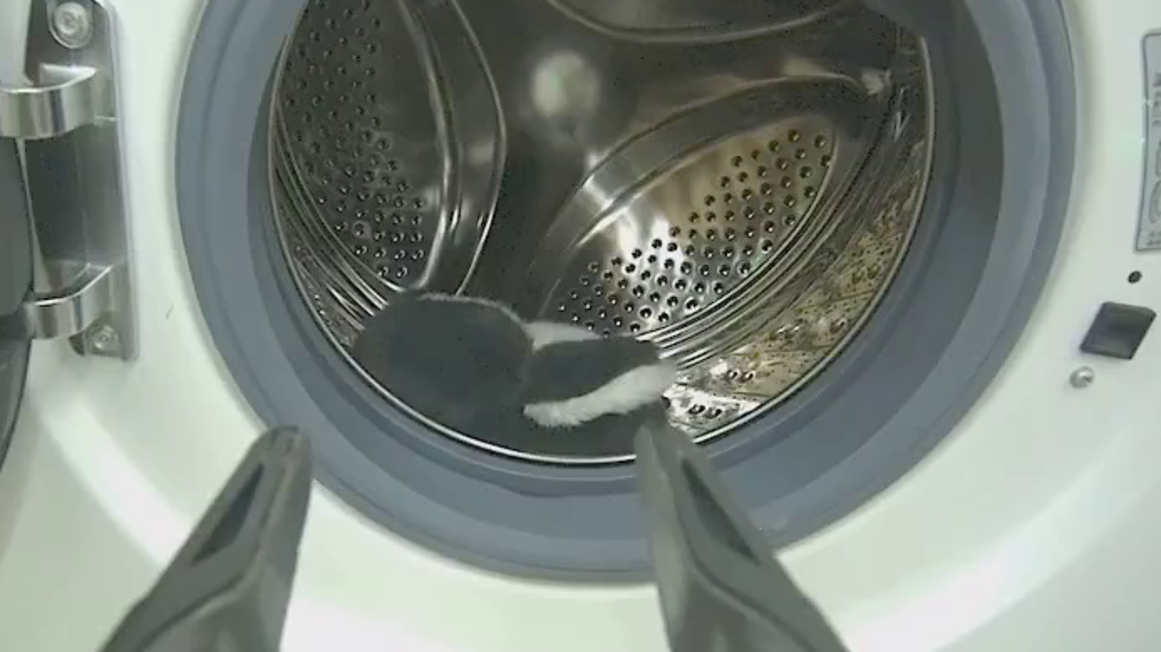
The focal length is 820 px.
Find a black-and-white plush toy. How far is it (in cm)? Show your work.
Location: (552, 388)
Endpoints: (359, 338), (657, 415)
Span in pixels = √((657 − 359)² + (415 − 338)²) = 308 px
Real span ≈ 18.0 cm
Distance from the camera = focal length × real span / span in pixels = 820 × 18.0 / 308 = 47.9 cm
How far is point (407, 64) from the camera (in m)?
0.665
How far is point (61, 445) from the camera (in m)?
0.359
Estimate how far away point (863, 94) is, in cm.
65.9
